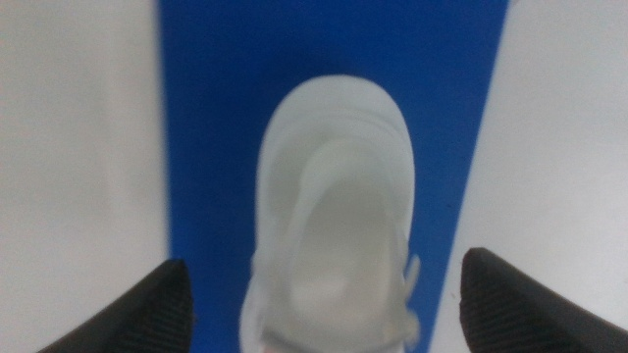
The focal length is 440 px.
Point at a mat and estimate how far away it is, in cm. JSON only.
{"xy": [217, 117], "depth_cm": 13.8}
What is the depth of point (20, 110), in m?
0.139
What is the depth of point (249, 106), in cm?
13.8
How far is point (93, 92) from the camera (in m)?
0.137
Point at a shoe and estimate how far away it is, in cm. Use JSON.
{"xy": [334, 226], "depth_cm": 14.6}
